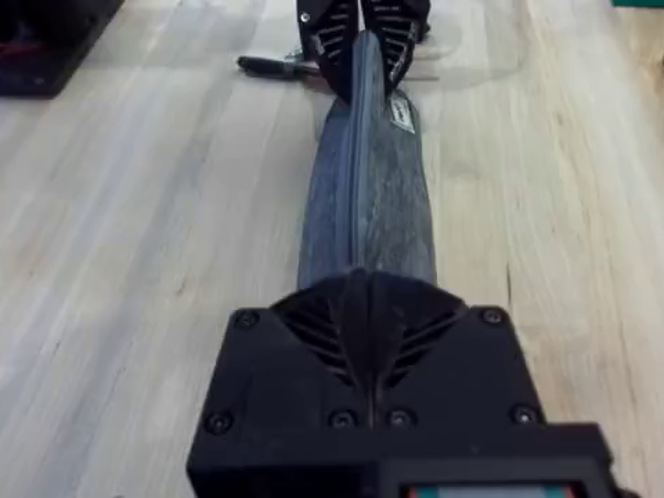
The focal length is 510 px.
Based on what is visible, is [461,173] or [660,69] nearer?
[461,173]

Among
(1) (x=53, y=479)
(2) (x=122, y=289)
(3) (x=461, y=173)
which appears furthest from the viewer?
(3) (x=461, y=173)

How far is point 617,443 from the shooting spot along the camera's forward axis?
25.9 centimetres

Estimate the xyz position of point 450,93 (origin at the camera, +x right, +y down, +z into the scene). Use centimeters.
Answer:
(10.3, -13.6, 43.4)

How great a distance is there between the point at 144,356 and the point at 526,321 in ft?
0.76

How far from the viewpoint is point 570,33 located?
1.572ft

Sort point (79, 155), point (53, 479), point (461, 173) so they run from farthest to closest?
point (79, 155) → point (461, 173) → point (53, 479)

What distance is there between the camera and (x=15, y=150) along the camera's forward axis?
41.8 centimetres

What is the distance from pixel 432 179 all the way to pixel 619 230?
0.14 m

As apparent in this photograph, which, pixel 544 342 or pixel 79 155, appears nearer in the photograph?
pixel 544 342

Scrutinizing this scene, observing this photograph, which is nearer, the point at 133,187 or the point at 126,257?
the point at 126,257

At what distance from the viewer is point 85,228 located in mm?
367

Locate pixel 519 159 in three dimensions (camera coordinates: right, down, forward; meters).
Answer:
(0.146, -0.069, 0.383)

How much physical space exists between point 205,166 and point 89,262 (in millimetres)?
108

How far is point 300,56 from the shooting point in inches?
18.40

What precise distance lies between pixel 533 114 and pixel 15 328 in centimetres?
40.6

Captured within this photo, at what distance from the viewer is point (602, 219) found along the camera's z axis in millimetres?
346

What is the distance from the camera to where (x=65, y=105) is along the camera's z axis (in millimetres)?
449

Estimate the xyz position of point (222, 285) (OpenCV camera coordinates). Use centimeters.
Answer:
(-7.0, 2.4, 33.3)

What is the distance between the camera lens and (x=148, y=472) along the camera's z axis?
10.60 inches

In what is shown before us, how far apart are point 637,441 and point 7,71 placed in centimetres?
55.5

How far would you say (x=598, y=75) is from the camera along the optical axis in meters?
0.44

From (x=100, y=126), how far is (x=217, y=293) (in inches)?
8.00
